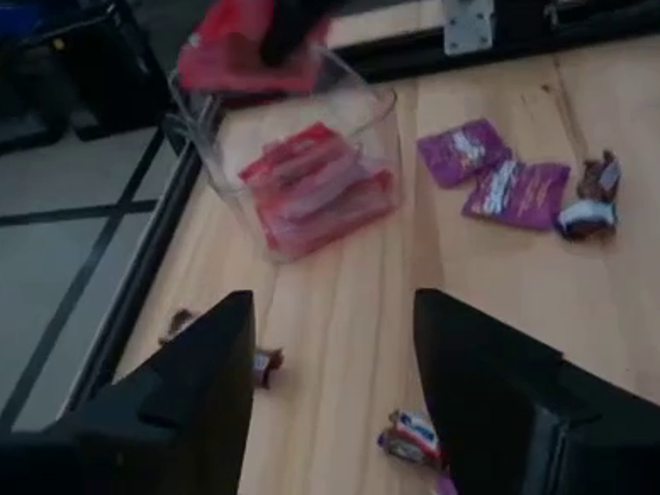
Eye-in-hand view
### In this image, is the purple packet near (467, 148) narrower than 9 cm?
Yes

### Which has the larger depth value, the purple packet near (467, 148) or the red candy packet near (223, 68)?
purple packet

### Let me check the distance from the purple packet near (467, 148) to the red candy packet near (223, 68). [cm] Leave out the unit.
27.1

